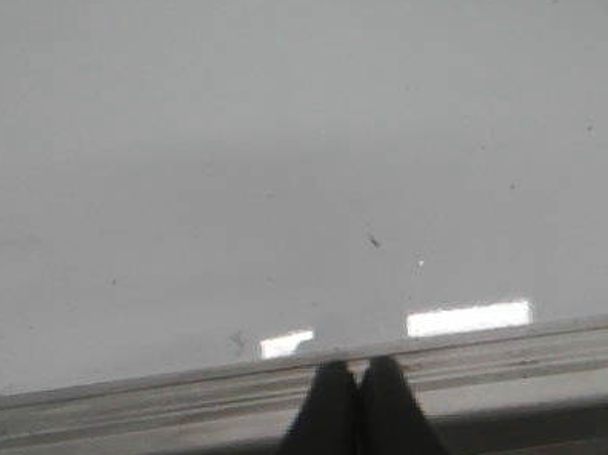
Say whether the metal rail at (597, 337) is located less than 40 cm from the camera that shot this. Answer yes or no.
yes

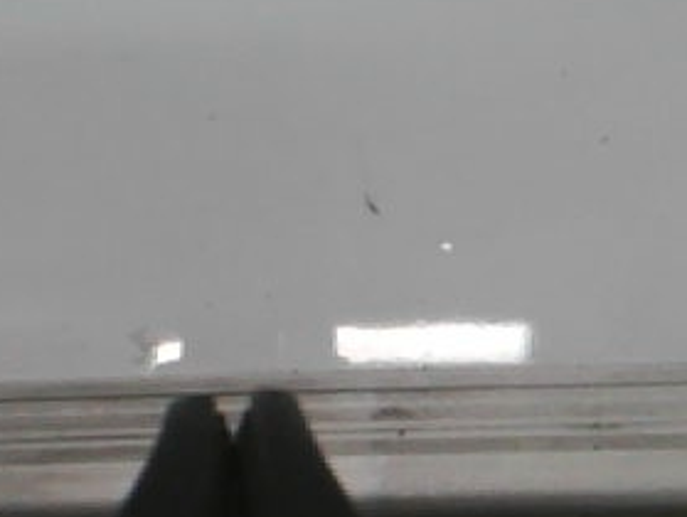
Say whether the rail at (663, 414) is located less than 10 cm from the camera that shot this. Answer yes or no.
no

